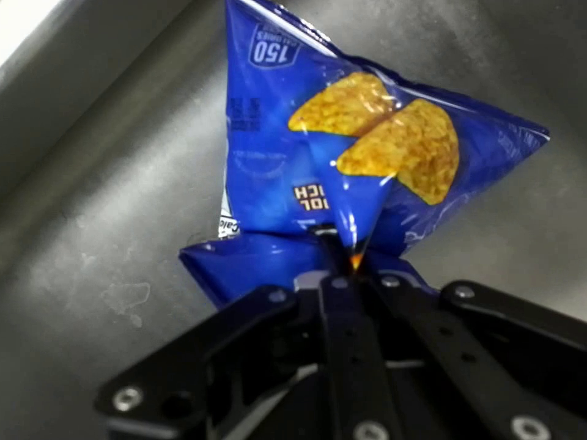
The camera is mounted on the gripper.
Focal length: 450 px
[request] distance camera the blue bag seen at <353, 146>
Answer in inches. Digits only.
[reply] 5.5
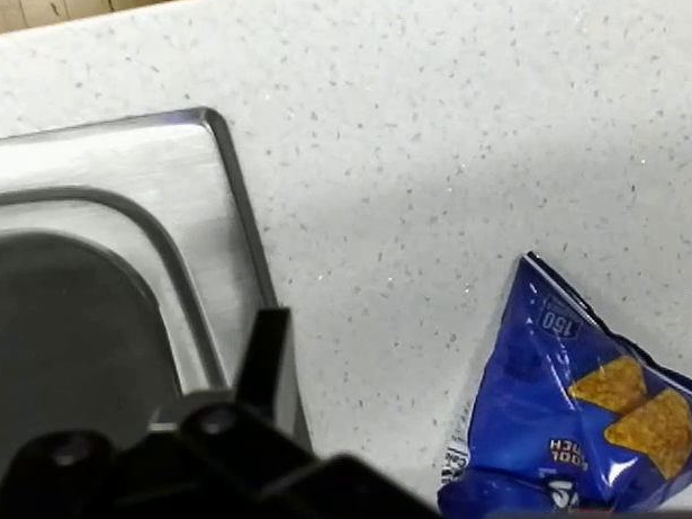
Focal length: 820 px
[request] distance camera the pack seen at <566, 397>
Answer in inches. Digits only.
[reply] 13.0
